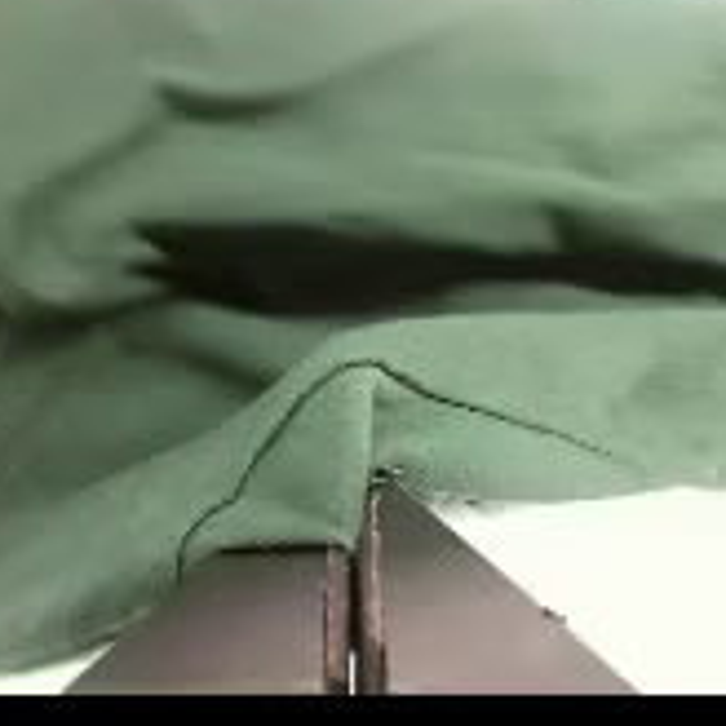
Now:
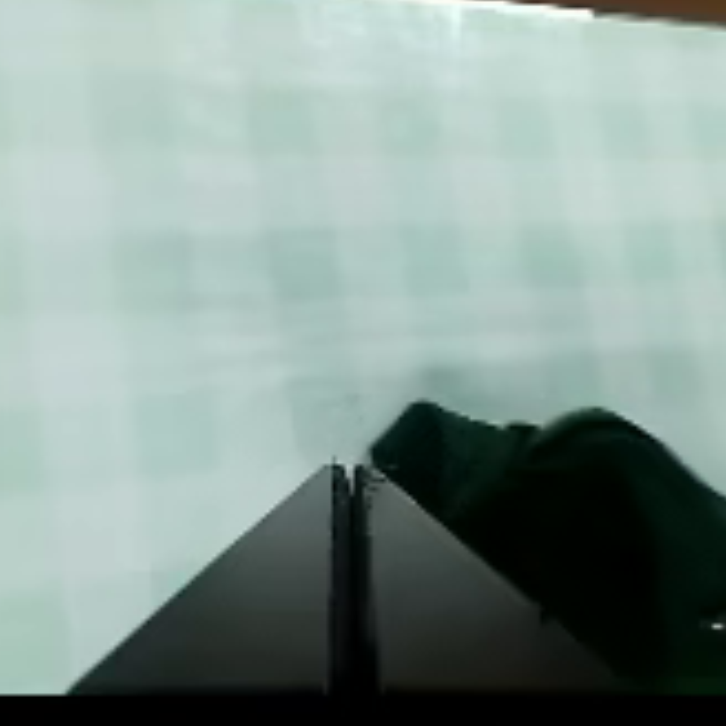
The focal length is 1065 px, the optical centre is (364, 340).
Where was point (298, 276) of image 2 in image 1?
out of view
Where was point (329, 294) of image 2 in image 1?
out of view
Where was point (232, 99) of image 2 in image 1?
out of view
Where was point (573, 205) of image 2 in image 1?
out of view
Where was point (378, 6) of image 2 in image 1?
out of view
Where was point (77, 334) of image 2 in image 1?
out of view
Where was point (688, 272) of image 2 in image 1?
out of view
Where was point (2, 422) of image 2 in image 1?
out of view
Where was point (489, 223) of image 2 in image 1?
out of view
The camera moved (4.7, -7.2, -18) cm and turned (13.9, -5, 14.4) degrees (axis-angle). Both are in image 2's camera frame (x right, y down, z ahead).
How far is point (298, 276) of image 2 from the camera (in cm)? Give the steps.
Match in image 1: out of view, so can't triangulate
Estimated depth: about 52.5 cm
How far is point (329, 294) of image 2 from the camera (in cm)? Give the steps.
Match in image 1: out of view, so can't triangulate
Estimated depth: about 53.1 cm
